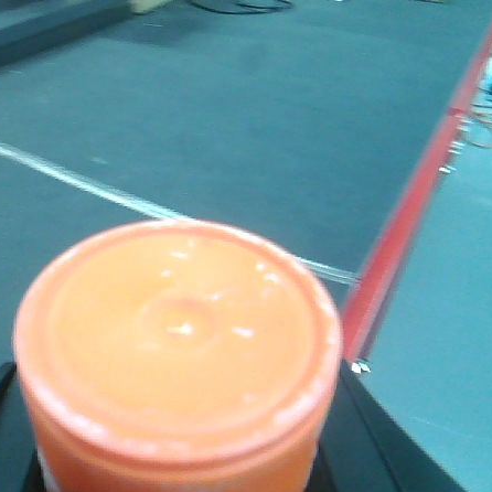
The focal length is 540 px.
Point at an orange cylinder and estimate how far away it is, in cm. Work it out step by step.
Pixel: (175, 330)
Edge pixels: (19, 375), (337, 375)
Span in pixels = 337 − 19 = 318 px
Physical span ≈ 4.7 cm
Depth = focal length × physical span / span in pixels = 540 × 4.7 / 318 = 8.0 cm
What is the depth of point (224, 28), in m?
1.39
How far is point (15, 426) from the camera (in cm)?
9.7
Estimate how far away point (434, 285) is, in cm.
168.3
